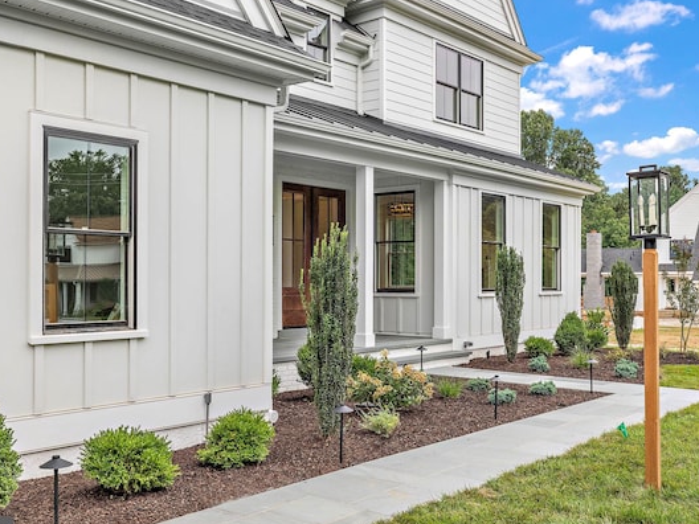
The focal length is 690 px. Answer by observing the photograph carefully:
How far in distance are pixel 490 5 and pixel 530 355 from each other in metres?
7.43

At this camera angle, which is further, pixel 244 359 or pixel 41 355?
pixel 244 359

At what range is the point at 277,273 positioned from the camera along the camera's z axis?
1114cm

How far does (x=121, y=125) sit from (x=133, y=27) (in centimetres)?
77

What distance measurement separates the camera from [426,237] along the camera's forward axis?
1235cm

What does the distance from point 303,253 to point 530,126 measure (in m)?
44.0

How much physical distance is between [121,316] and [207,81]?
2231 mm

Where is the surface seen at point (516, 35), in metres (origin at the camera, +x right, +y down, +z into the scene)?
(3.77, -5.11, 15.67)

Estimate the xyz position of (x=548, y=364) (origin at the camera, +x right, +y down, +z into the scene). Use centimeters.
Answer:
(339, 174, 1183)

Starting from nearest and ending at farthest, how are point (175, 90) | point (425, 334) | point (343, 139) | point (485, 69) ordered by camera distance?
point (175, 90) < point (343, 139) < point (425, 334) < point (485, 69)

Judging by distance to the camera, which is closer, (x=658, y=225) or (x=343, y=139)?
(x=658, y=225)

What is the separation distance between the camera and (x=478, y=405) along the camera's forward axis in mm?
8301

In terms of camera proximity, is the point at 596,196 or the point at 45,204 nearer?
the point at 45,204

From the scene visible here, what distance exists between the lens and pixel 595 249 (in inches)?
1270

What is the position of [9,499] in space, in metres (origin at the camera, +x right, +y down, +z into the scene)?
(-2.03, 1.42, 4.14)

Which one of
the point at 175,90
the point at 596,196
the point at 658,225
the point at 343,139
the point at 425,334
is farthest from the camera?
the point at 596,196

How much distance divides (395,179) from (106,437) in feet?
28.4

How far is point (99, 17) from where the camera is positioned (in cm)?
530

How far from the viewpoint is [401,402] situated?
775 centimetres

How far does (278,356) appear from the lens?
9.10m

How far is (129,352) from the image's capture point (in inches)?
221

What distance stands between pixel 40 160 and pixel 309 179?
21.8ft

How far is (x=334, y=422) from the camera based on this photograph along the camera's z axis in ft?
21.1
